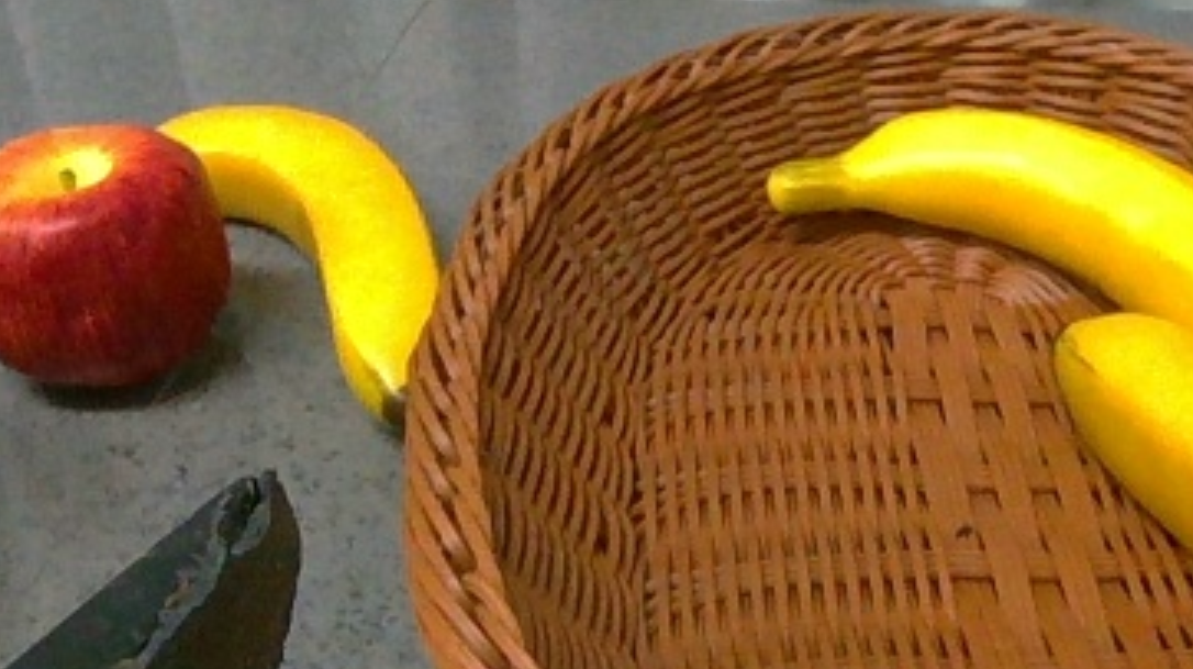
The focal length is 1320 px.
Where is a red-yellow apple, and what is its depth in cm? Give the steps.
Location: (80, 238)
Opposite edges: (55, 130), (118, 383)
Span in the image = √((118 − 55)² + (383 − 130)²) = 261 px
Actual span ≈ 7.3 cm
Depth = focal length × actual span / span in the image = 1320 × 7.3 / 261 = 36.9 cm
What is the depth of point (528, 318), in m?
0.312
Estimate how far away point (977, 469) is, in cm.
32.2
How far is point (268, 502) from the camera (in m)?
0.095
